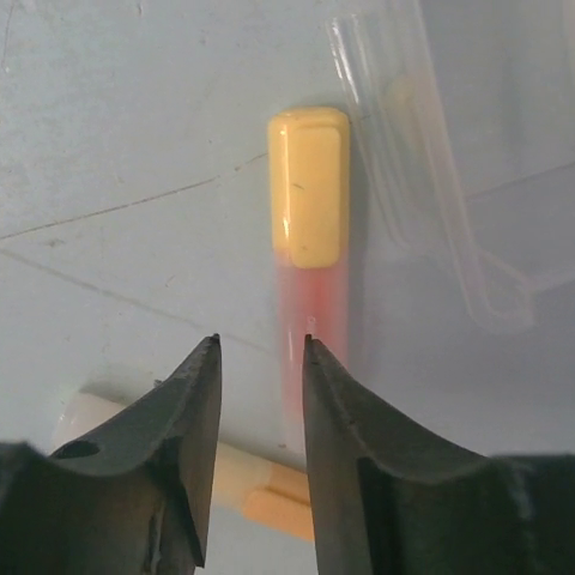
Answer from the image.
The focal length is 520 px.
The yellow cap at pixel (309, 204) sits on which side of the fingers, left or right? right
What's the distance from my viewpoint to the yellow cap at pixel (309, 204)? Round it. 6 in
